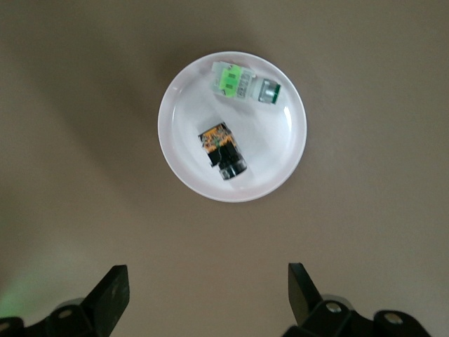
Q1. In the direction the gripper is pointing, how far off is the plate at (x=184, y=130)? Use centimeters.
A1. 20.4 centimeters

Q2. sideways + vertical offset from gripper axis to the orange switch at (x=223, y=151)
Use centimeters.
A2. Right 0.9 centimeters, up 6.2 centimeters

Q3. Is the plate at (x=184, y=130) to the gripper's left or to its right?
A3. Left

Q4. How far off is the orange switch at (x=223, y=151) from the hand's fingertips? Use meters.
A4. 0.185 meters

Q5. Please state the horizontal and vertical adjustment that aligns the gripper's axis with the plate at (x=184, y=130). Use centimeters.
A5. Left 4.1 centimeters, up 8.8 centimeters

